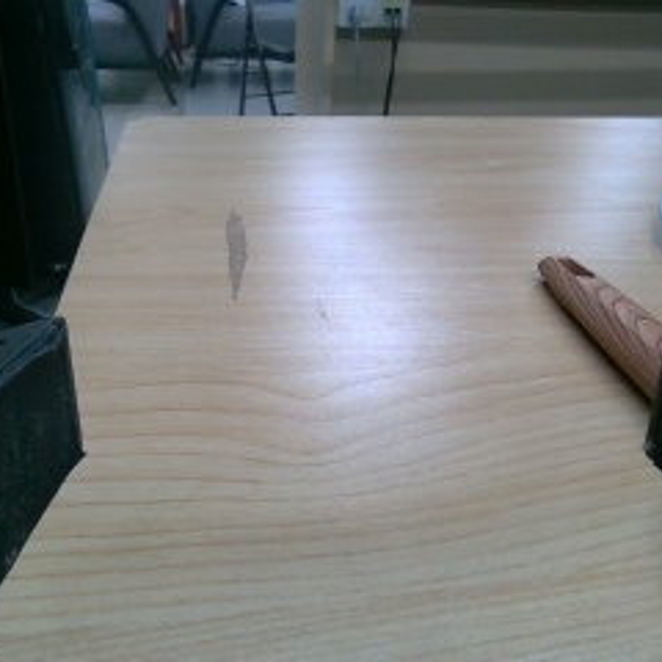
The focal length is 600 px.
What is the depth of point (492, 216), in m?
0.330
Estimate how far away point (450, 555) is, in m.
0.150
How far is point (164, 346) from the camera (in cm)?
22.0
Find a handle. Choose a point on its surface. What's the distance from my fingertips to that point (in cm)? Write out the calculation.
Where the fingertips would meet: at (354, 341), depth ≈ 11.2 cm
Handle: at (624, 326), depth ≈ 21.3 cm
Forward = object depth - fingertip depth = 21.3 - 11.2 = 10.1 cm
Right of the fingertips ≈ 10.6 cm
Down from the fingertips ≈ -0.4 cm
Distance = sqrt(forward^2 + right^2 + down^2) = sqrt(10.1^2 + 10.6^2 + (-0.4)^2) = 14.6 cm
